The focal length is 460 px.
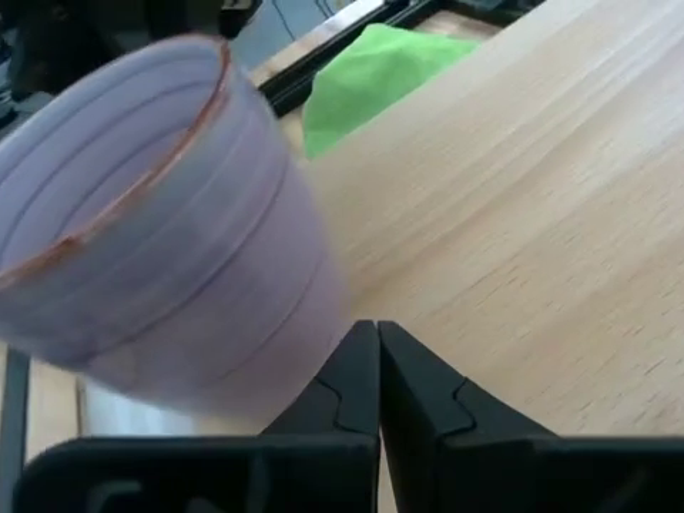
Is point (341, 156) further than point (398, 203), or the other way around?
point (341, 156)

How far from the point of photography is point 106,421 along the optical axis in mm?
192

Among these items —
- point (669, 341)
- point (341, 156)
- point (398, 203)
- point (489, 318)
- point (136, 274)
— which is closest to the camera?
point (136, 274)

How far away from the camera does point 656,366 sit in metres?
0.128

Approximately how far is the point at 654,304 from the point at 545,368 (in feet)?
0.127

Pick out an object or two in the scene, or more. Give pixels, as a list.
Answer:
- purple cup (130,230)

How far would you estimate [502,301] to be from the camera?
15.9cm

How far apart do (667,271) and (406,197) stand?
0.333 feet

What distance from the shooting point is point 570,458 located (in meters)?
0.034

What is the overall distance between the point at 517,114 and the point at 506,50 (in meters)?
0.056

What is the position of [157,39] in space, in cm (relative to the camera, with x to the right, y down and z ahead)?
(-7.2, -8.4, 17.9)

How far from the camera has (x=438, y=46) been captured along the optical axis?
1.653 ft

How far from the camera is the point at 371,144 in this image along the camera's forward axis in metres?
0.239

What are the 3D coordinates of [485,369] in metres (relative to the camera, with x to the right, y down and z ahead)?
(0.045, 0.036, 0.146)

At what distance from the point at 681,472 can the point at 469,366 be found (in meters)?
0.117

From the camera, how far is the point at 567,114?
0.668 ft

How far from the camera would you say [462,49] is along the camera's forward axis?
19.54 inches

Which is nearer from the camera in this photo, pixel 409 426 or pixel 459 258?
pixel 409 426
